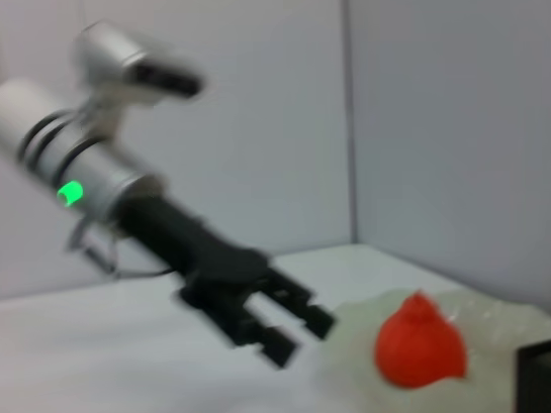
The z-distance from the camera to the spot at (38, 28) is 33.1 in.
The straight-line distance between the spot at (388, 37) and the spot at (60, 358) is 24.3 in.
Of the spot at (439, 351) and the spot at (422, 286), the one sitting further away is the spot at (422, 286).
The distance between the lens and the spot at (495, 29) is 28.2 in.
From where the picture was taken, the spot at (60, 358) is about 26.1 in away.
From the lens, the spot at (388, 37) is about 35.4 in away.
